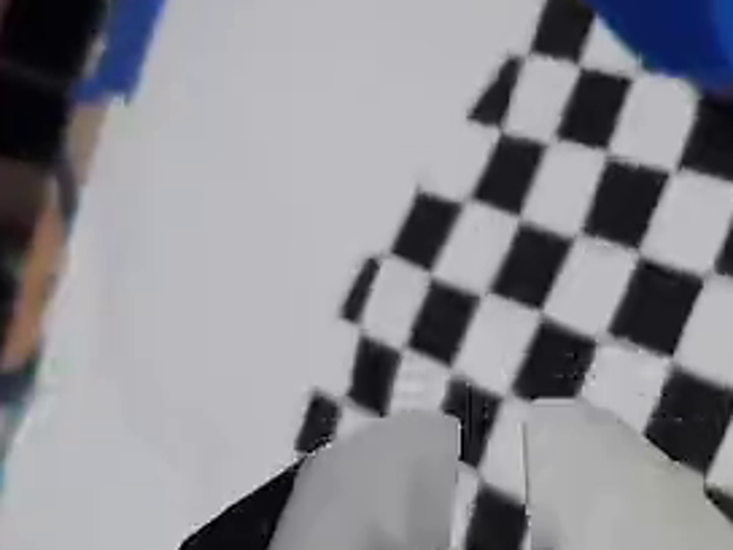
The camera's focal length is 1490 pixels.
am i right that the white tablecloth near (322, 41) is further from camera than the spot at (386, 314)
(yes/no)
yes
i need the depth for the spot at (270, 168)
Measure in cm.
44.9 cm
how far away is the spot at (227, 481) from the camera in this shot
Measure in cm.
43.3 cm
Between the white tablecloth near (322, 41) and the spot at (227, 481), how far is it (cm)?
13.4 cm
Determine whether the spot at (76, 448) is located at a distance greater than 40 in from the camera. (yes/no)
no
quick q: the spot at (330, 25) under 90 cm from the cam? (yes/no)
yes
